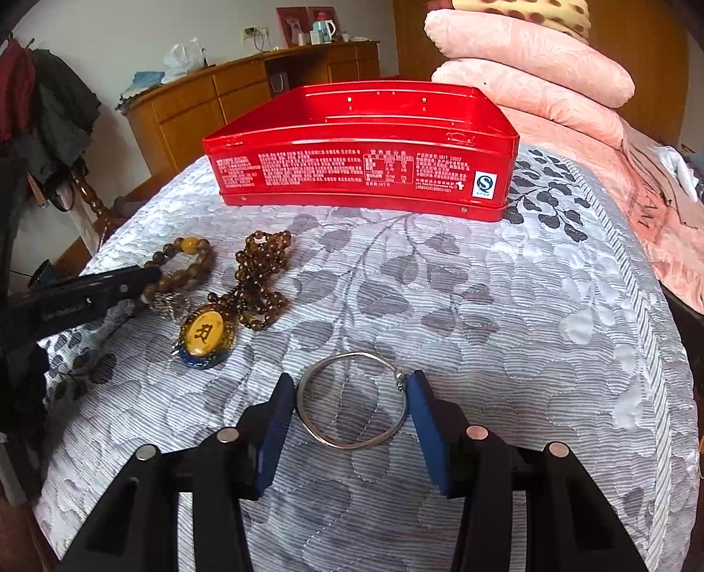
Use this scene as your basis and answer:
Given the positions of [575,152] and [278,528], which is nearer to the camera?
[278,528]

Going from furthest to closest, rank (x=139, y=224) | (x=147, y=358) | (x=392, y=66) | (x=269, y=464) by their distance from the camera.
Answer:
(x=392, y=66) → (x=139, y=224) → (x=147, y=358) → (x=269, y=464)

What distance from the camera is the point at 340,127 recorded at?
0.558 ft

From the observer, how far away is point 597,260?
160 mm

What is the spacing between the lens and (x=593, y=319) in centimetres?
12.9

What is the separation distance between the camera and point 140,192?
1.433 m

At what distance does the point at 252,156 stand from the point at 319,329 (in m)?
0.149

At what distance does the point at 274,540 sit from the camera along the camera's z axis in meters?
0.078

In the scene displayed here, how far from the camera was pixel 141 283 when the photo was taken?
0.159 meters

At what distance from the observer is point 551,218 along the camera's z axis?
0.196m

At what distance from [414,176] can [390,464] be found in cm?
17.1

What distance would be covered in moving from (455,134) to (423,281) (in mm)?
96

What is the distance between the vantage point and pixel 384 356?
0.133 metres

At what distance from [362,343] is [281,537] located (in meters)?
0.098

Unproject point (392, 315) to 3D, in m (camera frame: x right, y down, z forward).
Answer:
(0.021, 0.015, 0.148)

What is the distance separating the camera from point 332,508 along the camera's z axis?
0.287ft

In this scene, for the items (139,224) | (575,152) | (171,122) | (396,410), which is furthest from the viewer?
(171,122)

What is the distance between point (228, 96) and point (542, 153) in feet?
5.411

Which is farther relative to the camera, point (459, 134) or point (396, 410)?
point (459, 134)

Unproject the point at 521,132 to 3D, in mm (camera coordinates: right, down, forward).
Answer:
(406, -379, 539)

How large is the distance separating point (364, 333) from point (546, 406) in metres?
0.097

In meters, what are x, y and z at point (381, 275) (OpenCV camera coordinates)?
(0.017, -0.006, 0.168)

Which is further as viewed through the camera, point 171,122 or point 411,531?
point 171,122
